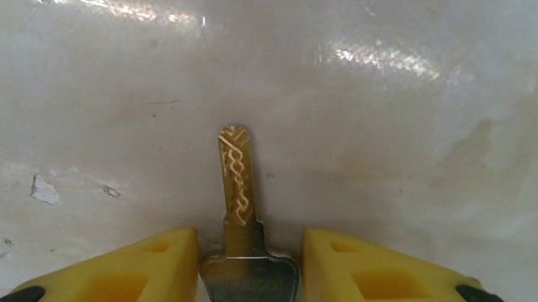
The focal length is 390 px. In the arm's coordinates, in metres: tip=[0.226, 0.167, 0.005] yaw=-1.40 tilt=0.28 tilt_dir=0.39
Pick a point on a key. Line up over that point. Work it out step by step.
Key: pixel (251, 283)
Where the gripper would land: (251, 246)
Offset right in the image ~ 0.001 m
Offset up in the image ~ -0.007 m
Image right, in the arm's axes = (cos(yaw), sin(yaw)) = (cos(-1.40), sin(-1.40)) = (0.170, -0.985)
Image up, in the arm's axes = (-sin(yaw), cos(yaw)) = (0.985, 0.170)
Move = offset right * image right + offset up * image up = 0.001 * (0.170, -0.985) + (-0.007) * (0.985, 0.170) = (-0.007, -0.002) m
Goal = tip + move = (0.226, 0.167) + (-0.007, -0.002) = (0.219, 0.165) m
Length of the move = sqrt((-0.007)**2 + (-0.002)**2) = 0.007 m
Lined up to begin with (within 0.02 m)? 0.007 < 0.02, so yes
